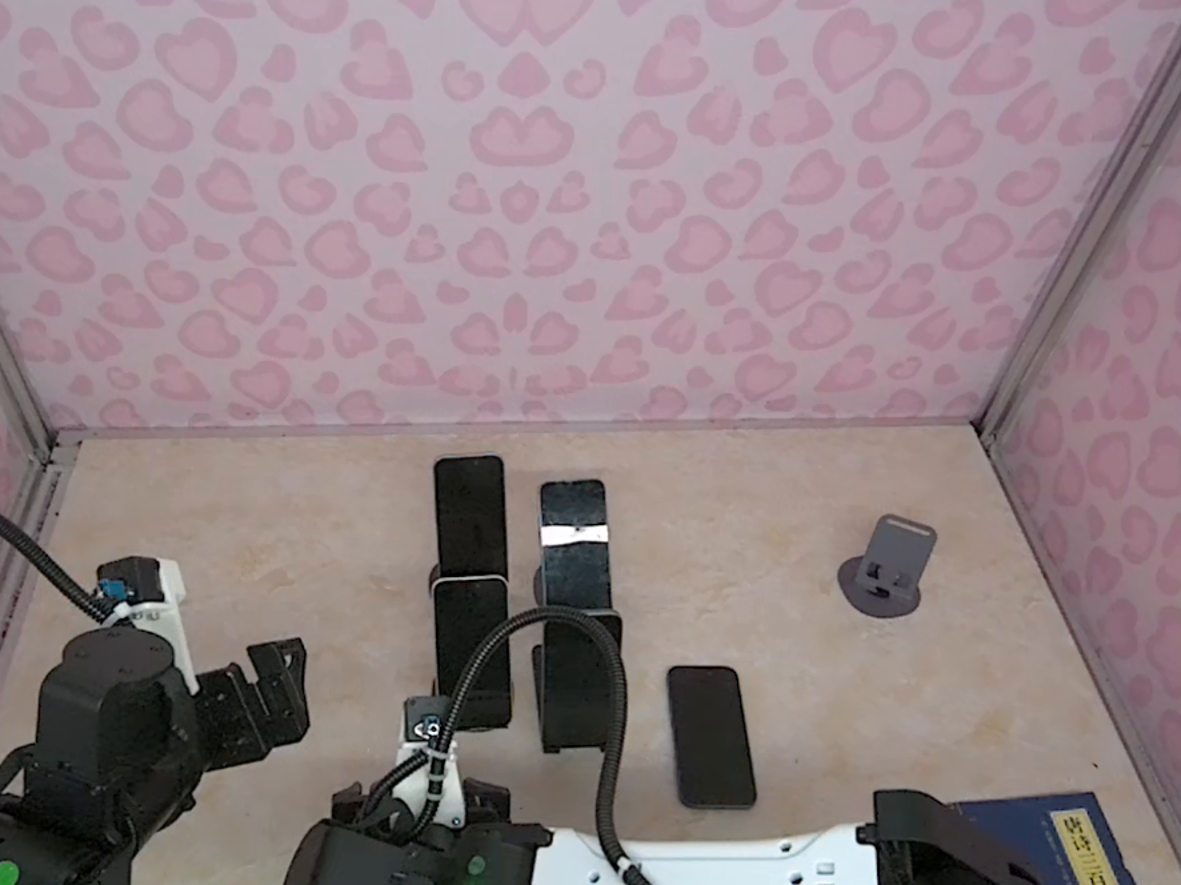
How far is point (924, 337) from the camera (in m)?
1.175
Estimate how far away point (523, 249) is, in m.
1.077
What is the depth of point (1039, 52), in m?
0.919
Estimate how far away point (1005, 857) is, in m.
0.490
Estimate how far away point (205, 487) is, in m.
1.193
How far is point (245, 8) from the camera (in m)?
0.887
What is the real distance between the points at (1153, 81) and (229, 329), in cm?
96.0
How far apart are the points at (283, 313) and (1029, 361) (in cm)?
87.8
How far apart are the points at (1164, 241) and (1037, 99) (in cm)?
19.3
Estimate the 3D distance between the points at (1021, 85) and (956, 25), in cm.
9.6
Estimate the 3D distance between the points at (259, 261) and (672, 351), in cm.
48.6
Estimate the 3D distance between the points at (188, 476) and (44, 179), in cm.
36.1
